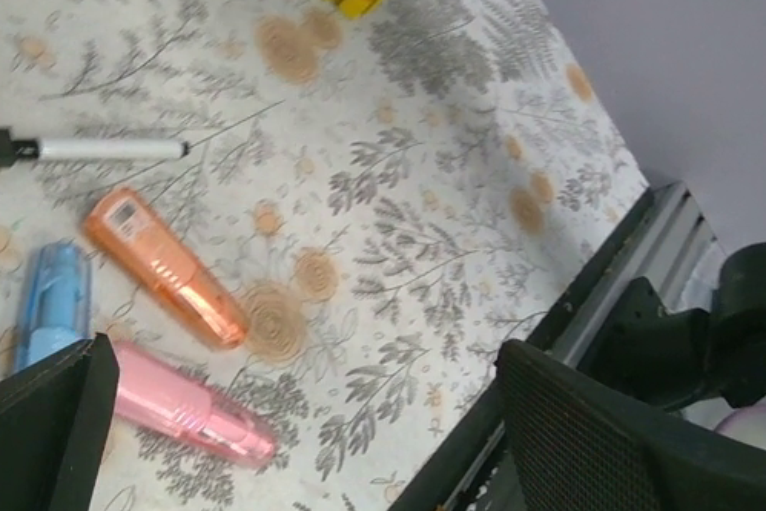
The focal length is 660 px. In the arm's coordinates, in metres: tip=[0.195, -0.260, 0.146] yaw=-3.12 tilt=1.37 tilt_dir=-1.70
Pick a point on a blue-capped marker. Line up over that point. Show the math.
Blue-capped marker: pixel (52, 318)
Where the gripper would land: (88, 440)
Gap right in the image ≈ -0.024 m
Gap up in the image ≈ 0.039 m
Image right, in the arm's axes = (cos(yaw), sin(yaw)) = (cos(-3.12), sin(-3.12)) = (-1.000, -0.022)
Image up, in the arm's axes = (-sin(yaw), cos(yaw)) = (0.022, -1.000)
Move = gap right × image right + gap up × image up = -0.024 × (-1.000, -0.022) + 0.039 × (0.022, -1.000) = (0.025, -0.038) m
New position = tip + move = (0.195, -0.260) + (0.025, -0.038) = (0.220, -0.298) m
Length of the move = √(0.025² + (-0.038)²) = 0.045 m
Lined up before moving (within 0.02 m)? 0.045 ≥ 0.02, so no
